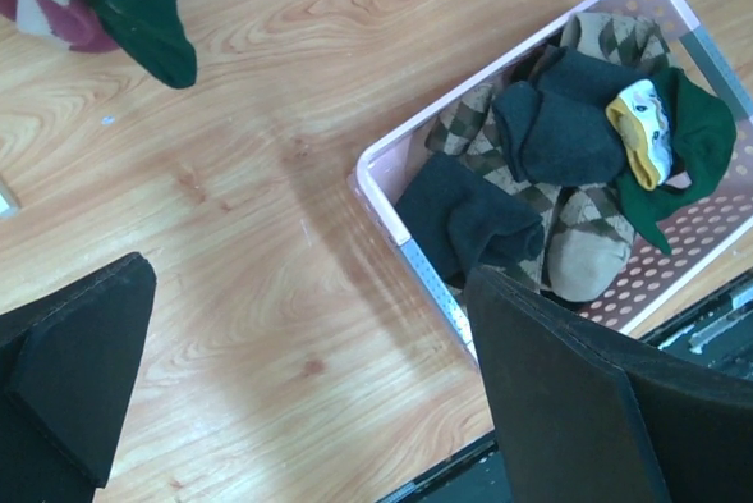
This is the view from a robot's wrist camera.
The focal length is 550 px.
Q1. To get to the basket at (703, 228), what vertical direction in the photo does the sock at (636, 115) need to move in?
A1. down

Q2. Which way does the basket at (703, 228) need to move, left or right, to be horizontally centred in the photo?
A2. left

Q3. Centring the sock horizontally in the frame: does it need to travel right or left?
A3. left

